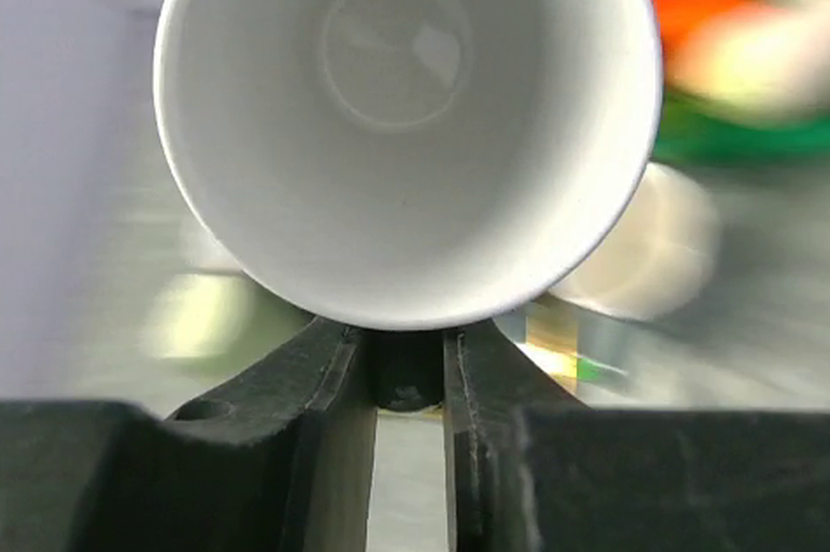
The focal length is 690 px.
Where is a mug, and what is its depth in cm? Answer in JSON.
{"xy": [409, 81], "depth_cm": 16.4}
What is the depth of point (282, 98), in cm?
12.8
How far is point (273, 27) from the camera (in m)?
0.121
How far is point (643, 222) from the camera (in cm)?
36.2
